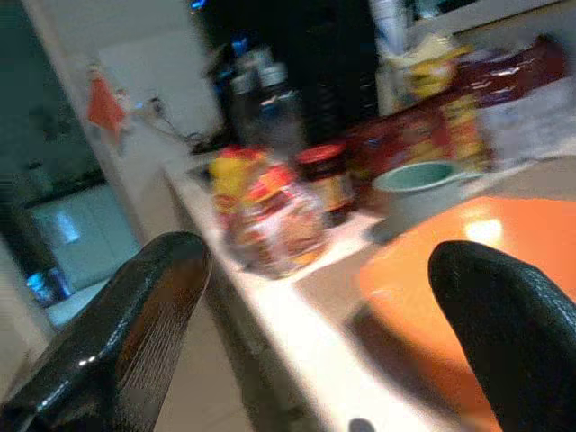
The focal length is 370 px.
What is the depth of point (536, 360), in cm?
6.3
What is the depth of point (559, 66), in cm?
51.9
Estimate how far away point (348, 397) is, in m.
0.25
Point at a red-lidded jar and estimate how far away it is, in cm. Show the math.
Location: (322, 162)
Opposite edges: (318, 145), (343, 221)
Size in pixels = sqrt((343 - 318)**2 + (221 - 145)**2) = 80 px
Real size ~ 11.2 cm
Distance from the camera = focal length * real size / size in pixels = 370 * 11.2 / 80 = 51.8 cm
